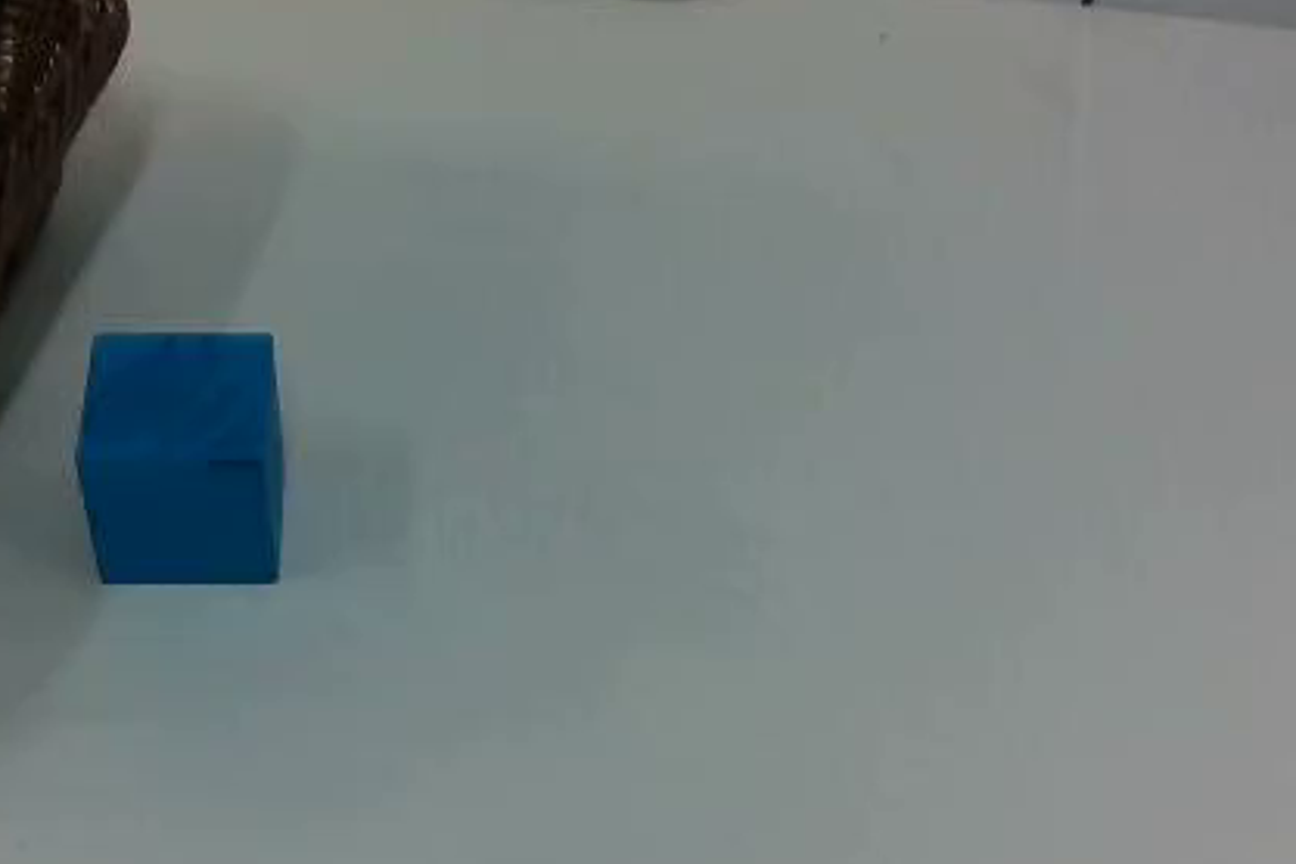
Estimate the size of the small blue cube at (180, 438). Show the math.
Physical span ≈ 6.4 cm
Endpoints: (180, 337), (180, 582)
Apparent span = 582 − 337 = 245 px
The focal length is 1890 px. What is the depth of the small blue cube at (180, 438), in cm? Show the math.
Distance = focal length × physical span / apparent span = 1890 × 6.4 / 245 = 49.4 cm
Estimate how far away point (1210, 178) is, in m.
0.623
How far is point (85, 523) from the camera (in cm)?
51.3
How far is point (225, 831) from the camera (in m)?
0.450
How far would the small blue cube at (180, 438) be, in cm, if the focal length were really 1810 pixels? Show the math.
Distance = focal length × physical span / apparent span = 1810 × 6.4 / 245 = 47.3 cm
